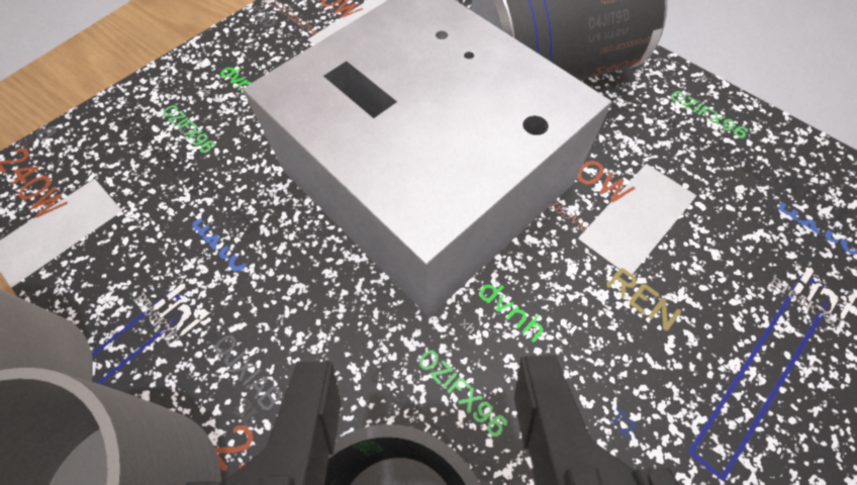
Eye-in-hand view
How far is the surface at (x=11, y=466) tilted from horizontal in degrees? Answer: 87°
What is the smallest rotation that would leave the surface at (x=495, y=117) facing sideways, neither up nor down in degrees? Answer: 90°
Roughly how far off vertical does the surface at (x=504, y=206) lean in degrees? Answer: 0°
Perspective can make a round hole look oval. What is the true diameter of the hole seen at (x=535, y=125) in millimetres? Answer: 13 mm
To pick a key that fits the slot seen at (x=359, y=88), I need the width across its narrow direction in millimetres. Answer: 16 mm
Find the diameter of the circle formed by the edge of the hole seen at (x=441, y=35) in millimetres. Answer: 7 mm
